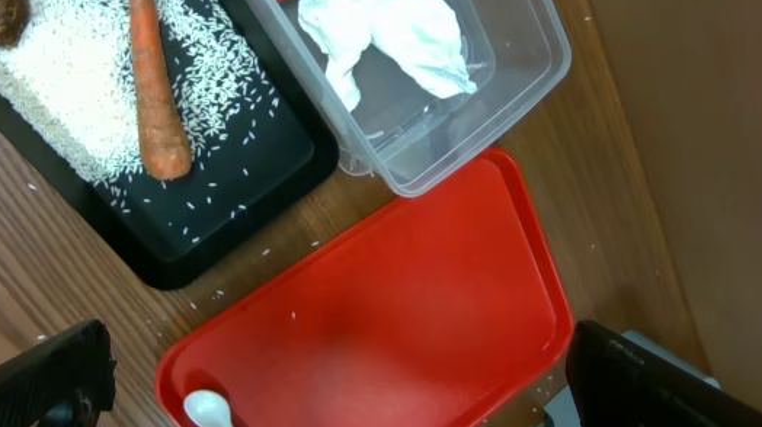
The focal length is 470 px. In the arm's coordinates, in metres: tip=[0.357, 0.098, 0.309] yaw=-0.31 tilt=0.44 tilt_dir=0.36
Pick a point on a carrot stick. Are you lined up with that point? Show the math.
Carrot stick: at (165, 153)
Spot straight below the gripper: (210, 150)
Error right in the image ≈ -0.034 m
Error up in the image ≈ 0.004 m
Image right, in the arm's axes = (cos(yaw), sin(yaw)) = (cos(-0.31), sin(-0.31)) = (0.952, -0.305)
Image up, in the arm's axes = (-sin(yaw), cos(yaw)) = (0.305, 0.952)
Move = error right * image right + error up * image up = -0.034 * (0.952, -0.305) + 0.004 * (0.305, 0.952) = (-0.031, 0.014) m
Target = tip + move = (0.357, 0.098) + (-0.031, 0.014) = (0.326, 0.112) m
Length of the move = sqrt((-0.031)^2 + 0.014^2) = 0.034 m
Lined up (within 0.02 m)? 0.034 >= 0.02, so no
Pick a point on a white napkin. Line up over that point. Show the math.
White napkin: at (368, 3)
Spot straight below the gripper: (210, 150)
Error right in the image ≈ 0.124 m
Error up in the image ≈ 0.117 m
Image right, in the arm's axes = (cos(yaw), sin(yaw)) = (cos(-0.31), sin(-0.31)) = (0.952, -0.305)
Image up, in the arm's axes = (-sin(yaw), cos(yaw)) = (0.305, 0.952)
Move = error right * image right + error up * image up = 0.124 * (0.952, -0.305) + 0.117 * (0.305, 0.952) = (0.154, 0.074) m
Target = tip + move = (0.357, 0.098) + (0.154, 0.074) = (0.511, 0.172) m
Length of the move = sqrt(0.154^2 + 0.074^2) = 0.171 m
Lined up already (within 0.02 m)? 0.171 >= 0.02, so no
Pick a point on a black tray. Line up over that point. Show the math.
Black tray: at (291, 157)
Spot straight below the gripper: (210, 150)
Error right in the image ≈ 0.069 m
Error up in the image ≈ -0.009 m
Image right, in the arm's axes = (cos(yaw), sin(yaw)) = (cos(-0.31), sin(-0.31)) = (0.952, -0.305)
Image up, in the arm's axes = (-sin(yaw), cos(yaw)) = (0.305, 0.952)
Move = error right * image right + error up * image up = 0.069 * (0.952, -0.305) + (-0.009) * (0.305, 0.952) = (0.063, -0.030) m
Target = tip + move = (0.357, 0.098) + (0.063, -0.030) = (0.420, 0.068) m
Length of the move = sqrt(0.063^2 + (-0.030)^2) = 0.070 m
Lined up already (within 0.02 m)? 0.070 >= 0.02, so no
